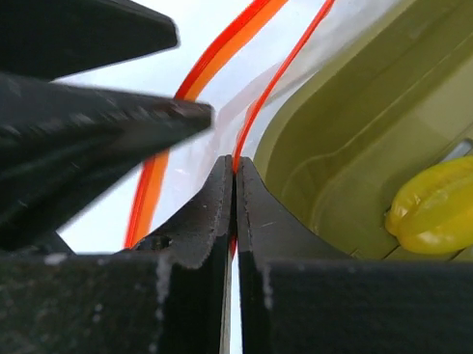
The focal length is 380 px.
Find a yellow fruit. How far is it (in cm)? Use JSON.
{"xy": [452, 205], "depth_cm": 23.9}
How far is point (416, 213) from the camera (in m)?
0.251
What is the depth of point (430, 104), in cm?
29.2
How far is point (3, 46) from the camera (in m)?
0.127
